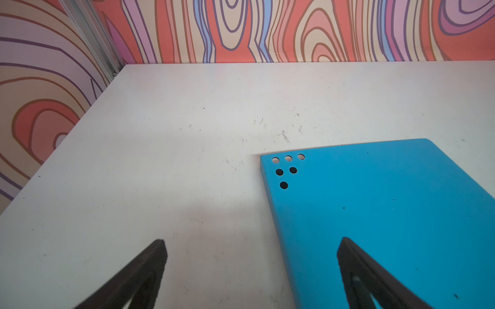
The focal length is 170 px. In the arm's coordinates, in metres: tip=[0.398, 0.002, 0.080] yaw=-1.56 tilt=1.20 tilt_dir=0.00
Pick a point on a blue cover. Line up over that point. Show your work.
Blue cover: at (389, 194)
Where the gripper would land: (246, 275)
Gap right in the picture ≈ 0.145 m
Gap up in the picture ≈ 0.059 m
Picture right, in the arm's axes = (cos(yaw), sin(yaw)) = (cos(-1.56), sin(-1.56)) = (0.011, -1.000)
Picture up, in the arm's axes = (-sin(yaw), cos(yaw)) = (1.000, 0.011)
Move = gap right × picture right + gap up × picture up = 0.145 × (0.011, -1.000) + 0.059 × (1.000, 0.011) = (0.061, -0.144) m
New position = tip + move = (0.398, 0.002) + (0.061, -0.144) = (0.459, -0.142) m
Length of the move = √(0.061² + (-0.144)²) = 0.156 m
Lined up before the move (within 0.02 m)? 0.156 ≥ 0.02, so no
